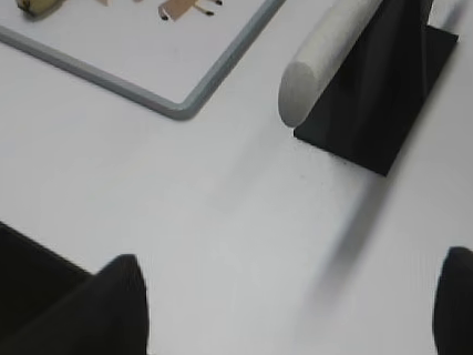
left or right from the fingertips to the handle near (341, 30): right
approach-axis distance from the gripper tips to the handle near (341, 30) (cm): 16.9
